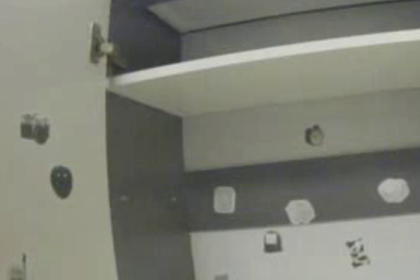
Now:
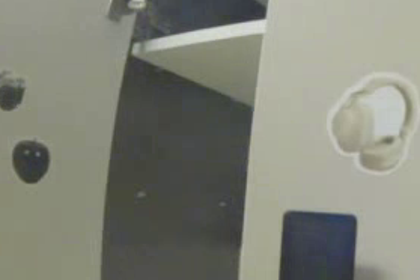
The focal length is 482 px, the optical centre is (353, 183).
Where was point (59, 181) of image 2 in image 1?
[80, 195]
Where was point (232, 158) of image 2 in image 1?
[172, 161]
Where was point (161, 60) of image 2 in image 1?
[127, 91]
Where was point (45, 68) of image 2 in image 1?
[58, 107]
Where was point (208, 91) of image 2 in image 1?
[153, 109]
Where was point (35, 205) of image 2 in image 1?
[69, 216]
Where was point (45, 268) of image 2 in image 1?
[82, 263]
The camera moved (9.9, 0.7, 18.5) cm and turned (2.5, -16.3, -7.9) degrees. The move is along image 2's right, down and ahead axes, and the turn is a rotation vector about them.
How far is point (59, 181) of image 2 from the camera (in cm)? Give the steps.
Match in image 1: (80, 195)
Lens distortion: too large to triangulate
Depth: about 37.4 cm
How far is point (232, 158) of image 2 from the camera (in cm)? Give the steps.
Match in image 1: (172, 161)
Lens distortion: too large to triangulate
Depth: about 65.9 cm
